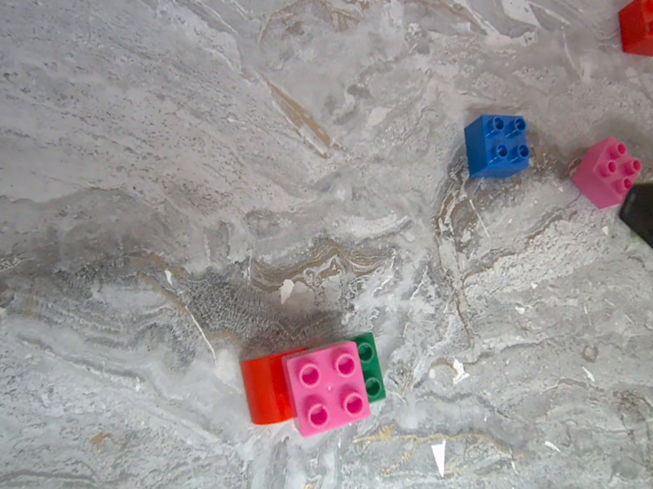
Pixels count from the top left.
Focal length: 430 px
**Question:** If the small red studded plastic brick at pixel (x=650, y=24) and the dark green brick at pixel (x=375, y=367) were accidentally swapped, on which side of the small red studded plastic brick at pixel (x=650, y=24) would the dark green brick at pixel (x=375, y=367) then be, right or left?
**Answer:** right

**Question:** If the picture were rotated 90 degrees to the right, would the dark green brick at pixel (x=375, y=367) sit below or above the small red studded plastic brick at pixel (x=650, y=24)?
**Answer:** above

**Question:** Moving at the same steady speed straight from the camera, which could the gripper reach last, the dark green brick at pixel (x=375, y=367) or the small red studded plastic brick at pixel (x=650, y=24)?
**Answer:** the small red studded plastic brick

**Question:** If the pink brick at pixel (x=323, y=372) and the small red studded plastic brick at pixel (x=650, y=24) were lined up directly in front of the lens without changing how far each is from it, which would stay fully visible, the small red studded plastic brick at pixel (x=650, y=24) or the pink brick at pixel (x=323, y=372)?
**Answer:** the pink brick

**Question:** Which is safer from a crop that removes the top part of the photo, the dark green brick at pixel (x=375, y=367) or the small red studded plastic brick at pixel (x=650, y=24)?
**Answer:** the dark green brick

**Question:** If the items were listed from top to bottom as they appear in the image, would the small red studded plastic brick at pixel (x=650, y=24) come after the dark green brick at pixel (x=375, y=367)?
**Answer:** no

